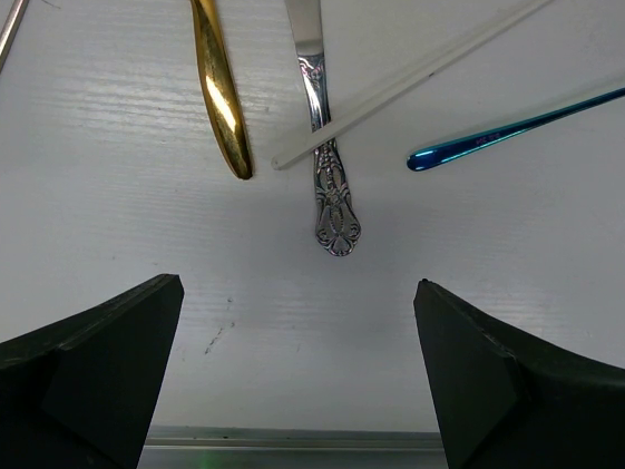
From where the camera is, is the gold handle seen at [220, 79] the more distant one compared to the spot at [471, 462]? Yep.
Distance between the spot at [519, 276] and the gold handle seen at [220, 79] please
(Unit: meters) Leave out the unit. 0.212
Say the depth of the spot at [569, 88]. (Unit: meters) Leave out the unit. 0.246
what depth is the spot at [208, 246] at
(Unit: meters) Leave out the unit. 0.255
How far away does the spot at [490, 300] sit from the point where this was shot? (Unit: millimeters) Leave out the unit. 274
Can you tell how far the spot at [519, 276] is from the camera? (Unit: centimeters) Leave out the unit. 27.1
